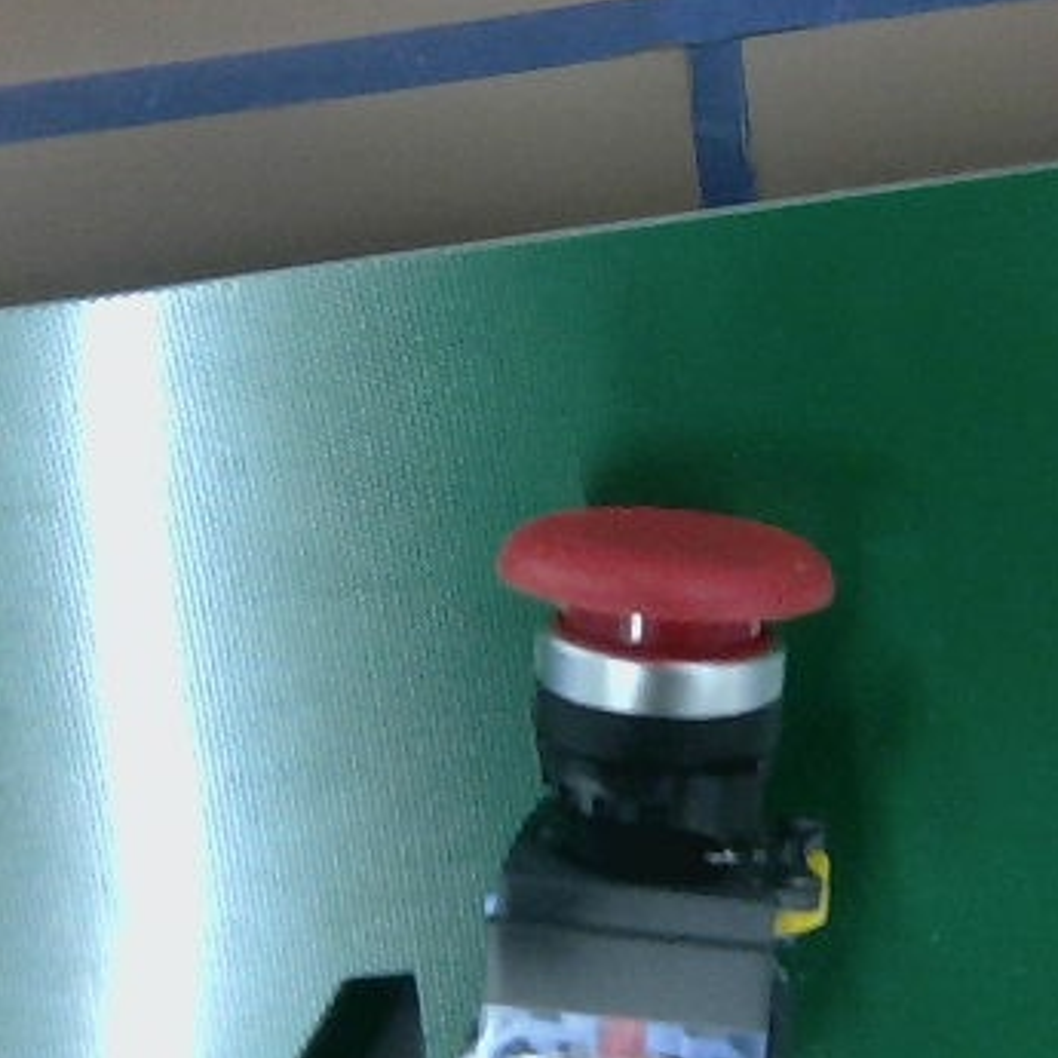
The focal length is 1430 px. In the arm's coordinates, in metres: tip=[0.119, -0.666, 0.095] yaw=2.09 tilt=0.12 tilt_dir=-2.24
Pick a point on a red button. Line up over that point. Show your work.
Red button: at (648, 581)
Where the gripper would land: (839, 917)
Error right in the picture: about -0.022 m
Error up in the picture: about 0.047 m
Picture right, in the arm's axes = (cos(yaw), sin(yaw)) = (cos(2.09), sin(2.09)) = (-0.496, 0.868)
Picture up, in the arm's axes = (-sin(yaw), cos(yaw)) = (-0.868, -0.496)
Move = error right * picture right + error up * picture up = -0.022 * (-0.496, 0.868) + 0.047 * (-0.868, -0.496) = (-0.030, -0.042) m
Target = tip + move = (0.119, -0.666) + (-0.030, -0.042) = (0.089, -0.708) m
Length of the move = sqrt((-0.030)^2 + (-0.042)^2) = 0.052 m
Lined up already (within 0.02 m)? 0.052 >= 0.02, so no
